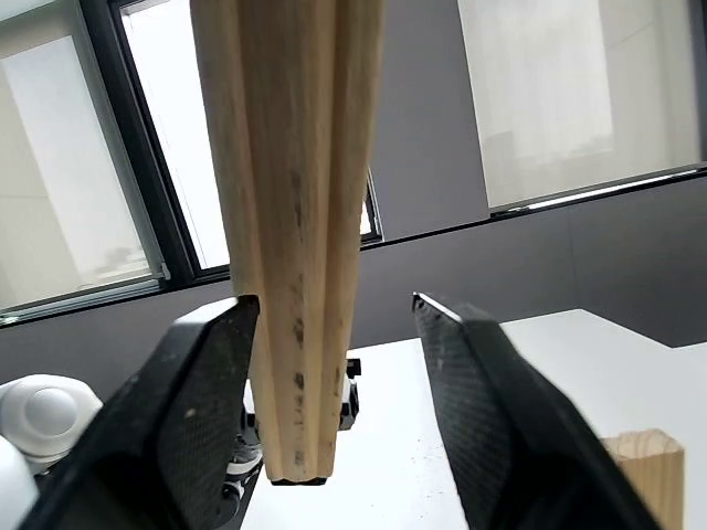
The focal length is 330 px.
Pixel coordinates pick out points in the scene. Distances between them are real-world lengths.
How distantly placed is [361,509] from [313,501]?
0.240 ft

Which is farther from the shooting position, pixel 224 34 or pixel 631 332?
pixel 631 332

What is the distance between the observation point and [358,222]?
4.32 inches

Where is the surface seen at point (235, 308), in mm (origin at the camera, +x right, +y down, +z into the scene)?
(-28, 6, 86)

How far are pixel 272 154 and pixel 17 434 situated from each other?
0.30 meters

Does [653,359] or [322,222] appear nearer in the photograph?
[322,222]

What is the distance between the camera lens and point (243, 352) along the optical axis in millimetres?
90

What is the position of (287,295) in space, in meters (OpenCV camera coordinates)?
(-0.019, 0.004, 0.116)

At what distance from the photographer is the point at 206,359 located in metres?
0.07

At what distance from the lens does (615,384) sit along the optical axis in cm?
56.6

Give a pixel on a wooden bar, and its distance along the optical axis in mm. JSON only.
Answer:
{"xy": [292, 221], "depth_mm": 105}

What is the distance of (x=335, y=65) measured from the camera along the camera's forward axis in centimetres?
9.0

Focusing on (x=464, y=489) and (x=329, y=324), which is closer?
(x=464, y=489)

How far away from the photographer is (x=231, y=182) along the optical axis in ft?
0.33

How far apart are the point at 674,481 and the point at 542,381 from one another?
19.8 centimetres

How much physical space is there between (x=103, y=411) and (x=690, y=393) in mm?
740

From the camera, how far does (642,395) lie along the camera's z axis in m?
0.53

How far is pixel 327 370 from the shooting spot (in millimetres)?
135
